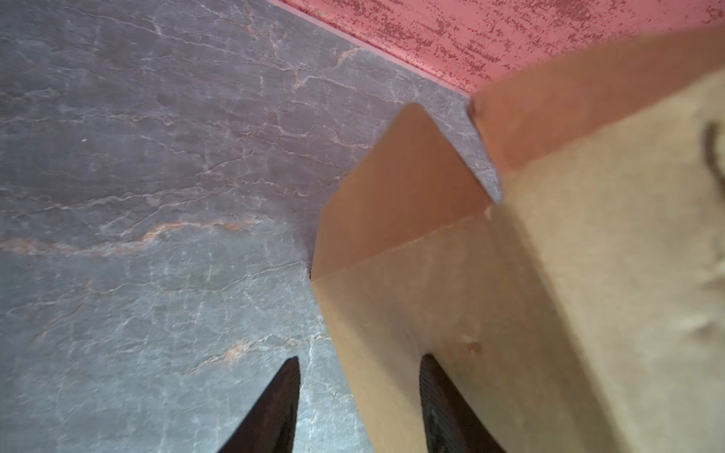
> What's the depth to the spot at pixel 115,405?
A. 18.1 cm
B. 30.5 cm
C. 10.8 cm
A
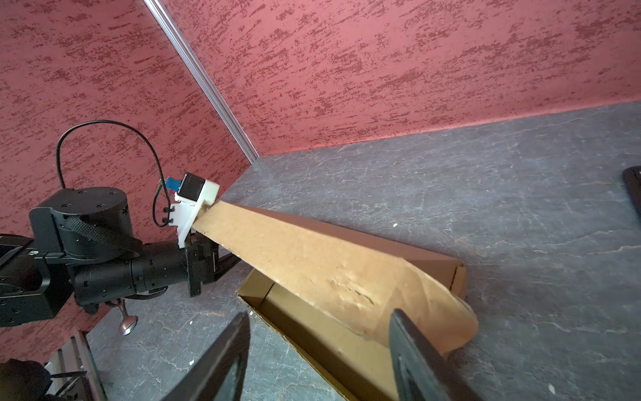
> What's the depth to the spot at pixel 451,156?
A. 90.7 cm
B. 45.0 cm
B
